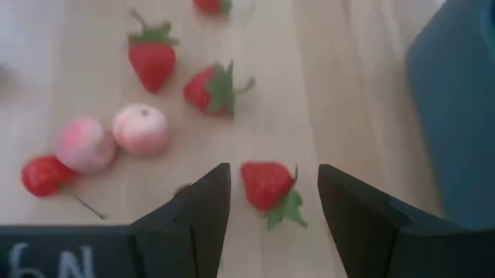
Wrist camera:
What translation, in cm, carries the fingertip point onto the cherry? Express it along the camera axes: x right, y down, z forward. (-13.1, 0.4, 3.6)
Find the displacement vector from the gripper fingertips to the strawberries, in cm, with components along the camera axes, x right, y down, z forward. (-7.5, -7.2, 5.8)
